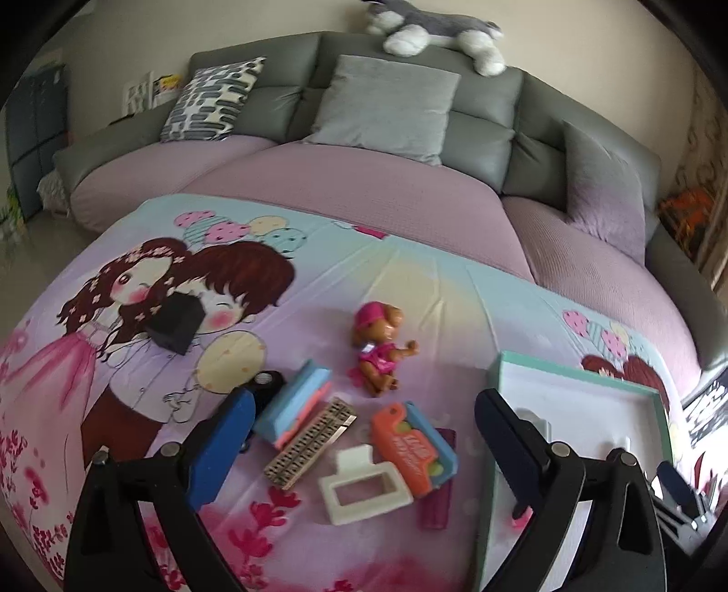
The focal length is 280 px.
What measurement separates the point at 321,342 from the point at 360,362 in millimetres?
46

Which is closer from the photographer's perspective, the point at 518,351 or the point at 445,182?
the point at 518,351

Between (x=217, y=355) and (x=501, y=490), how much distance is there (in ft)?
0.864

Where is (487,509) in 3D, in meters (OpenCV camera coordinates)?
(0.087, 0.136, 0.145)

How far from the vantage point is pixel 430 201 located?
514mm

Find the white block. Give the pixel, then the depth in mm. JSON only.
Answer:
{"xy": [364, 485], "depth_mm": 168}

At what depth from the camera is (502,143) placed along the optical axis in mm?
737

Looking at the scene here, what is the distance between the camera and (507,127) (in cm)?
73.0

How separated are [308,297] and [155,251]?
0.759 feet

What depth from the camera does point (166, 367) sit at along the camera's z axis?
0.202 m

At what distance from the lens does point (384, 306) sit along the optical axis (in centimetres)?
23.7

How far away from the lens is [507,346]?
269 millimetres

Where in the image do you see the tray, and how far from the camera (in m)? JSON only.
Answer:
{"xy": [573, 375], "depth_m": 0.223}

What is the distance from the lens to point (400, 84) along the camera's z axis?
0.634 m

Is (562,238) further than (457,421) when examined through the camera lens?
Yes

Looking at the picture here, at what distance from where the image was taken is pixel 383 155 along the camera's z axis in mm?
674

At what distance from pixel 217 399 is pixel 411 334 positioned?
0.184m

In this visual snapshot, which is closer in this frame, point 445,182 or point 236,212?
point 236,212

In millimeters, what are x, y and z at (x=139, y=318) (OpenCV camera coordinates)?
(-237, 5, 227)
